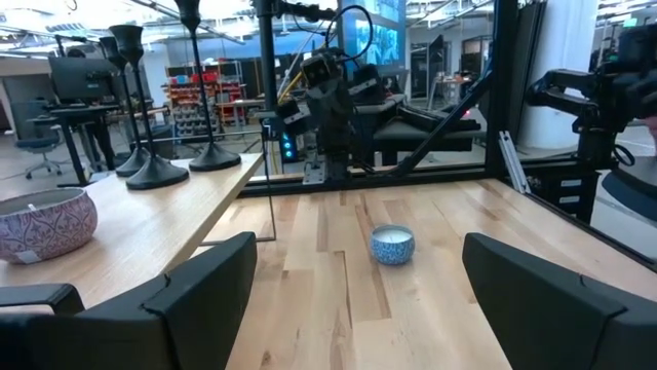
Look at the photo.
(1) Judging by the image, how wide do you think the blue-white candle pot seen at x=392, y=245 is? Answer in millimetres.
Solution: 65 mm.
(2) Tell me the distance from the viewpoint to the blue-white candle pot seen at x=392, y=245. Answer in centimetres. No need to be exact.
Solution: 46 cm.
